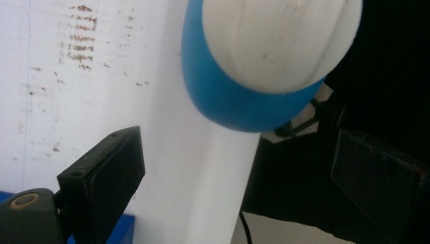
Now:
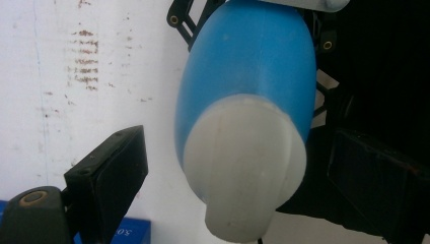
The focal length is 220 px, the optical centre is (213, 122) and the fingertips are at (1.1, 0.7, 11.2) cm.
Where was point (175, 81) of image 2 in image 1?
[175, 66]
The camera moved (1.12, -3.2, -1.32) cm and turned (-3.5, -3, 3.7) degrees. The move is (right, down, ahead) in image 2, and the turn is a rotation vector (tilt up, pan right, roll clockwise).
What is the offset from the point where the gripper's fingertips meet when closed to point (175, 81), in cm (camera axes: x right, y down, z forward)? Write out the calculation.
Match in image 1: (175, 66)
Lens distortion: small
Corrected for the turn = (175, 66) rotated by (3.5, 3, -3.7) degrees = (182, 54)
Shift in y = 54 - 81 = -27 px
Pixels from centre = 54 - 122 = -68 px
Depth = (focal length * move down - pixels from centre * move ahead) / shift = (220 * (-3.2) - (-68) * (-1.32)) / (-27) = (-704 - 89.76) / (-27) = -793.76 / (-27) = 29.4 cm
Right of the camera = (x - centre x) * depth / focal length = (175 - 213) * 29.4 / 220 = -5.1 cm
Down from the camera = (y - centre y) * depth / focal length = (81 - 122) * 29.4 / 220 = -5.5 cm
Offset = (right, down, depth) - fingertips = (-5.1, -5.5, 29.4) - (1.1, 0.7, 11.2) = (-6.2, -6.2, 18.2) cm
Between the fingers? no
